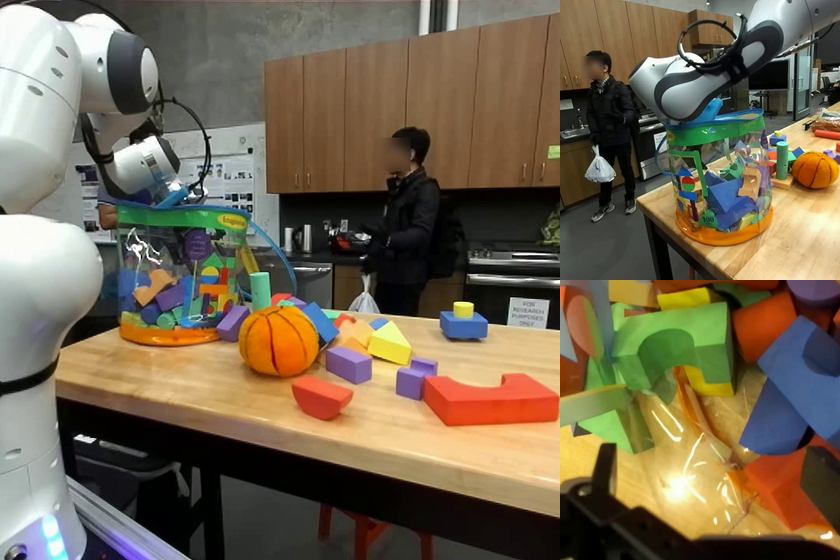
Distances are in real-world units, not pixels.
Between point column 643, row 412 and point column 686, row 308, the distance is 13.3 cm.
Between point column 662, row 515 and point column 625, row 414, the distance is 11.0 cm.
Between point column 716, row 463 and point column 586, row 457, the distance is 15.7 cm.
The distance from the camera to point column 586, row 457 is 37.0 cm.
Seen from the camera, point column 625, row 414 lies at a depth of 30.9 cm.
Along the camera's viewing axis, point column 686, row 308 is 21.8 cm out.
